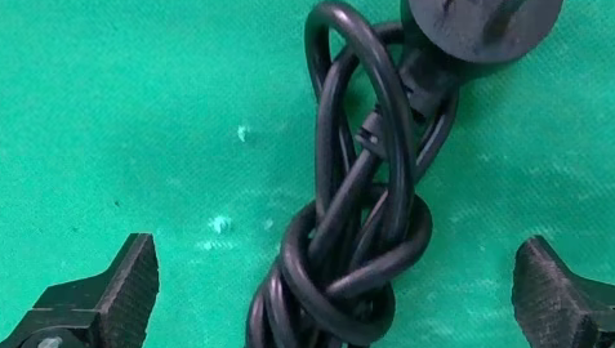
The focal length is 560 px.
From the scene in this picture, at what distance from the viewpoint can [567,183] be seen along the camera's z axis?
0.166m

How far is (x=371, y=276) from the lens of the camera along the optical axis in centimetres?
14.0

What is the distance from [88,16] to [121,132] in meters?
0.042

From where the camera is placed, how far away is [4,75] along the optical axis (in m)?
0.213

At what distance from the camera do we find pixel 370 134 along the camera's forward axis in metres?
0.143

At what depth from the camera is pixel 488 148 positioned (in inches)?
6.63

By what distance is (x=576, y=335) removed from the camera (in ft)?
0.391

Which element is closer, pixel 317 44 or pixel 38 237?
pixel 317 44

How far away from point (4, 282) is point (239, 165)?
0.377 feet

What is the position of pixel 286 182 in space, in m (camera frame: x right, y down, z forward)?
(-0.007, 0.003, 0.194)

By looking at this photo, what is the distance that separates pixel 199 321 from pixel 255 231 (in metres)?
0.042

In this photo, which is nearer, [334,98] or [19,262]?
[334,98]

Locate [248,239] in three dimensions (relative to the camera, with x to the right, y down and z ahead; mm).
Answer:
(-21, 23, 199)

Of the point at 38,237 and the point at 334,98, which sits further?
the point at 38,237

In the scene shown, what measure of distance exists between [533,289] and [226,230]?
10.5 cm

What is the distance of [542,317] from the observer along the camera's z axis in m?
0.138

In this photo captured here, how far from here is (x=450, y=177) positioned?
170mm

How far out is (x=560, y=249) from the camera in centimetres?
16.8

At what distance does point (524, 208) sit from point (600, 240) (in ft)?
0.079

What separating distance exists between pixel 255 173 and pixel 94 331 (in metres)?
0.092

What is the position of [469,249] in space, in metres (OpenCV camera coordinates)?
(0.050, 0.023, 0.172)
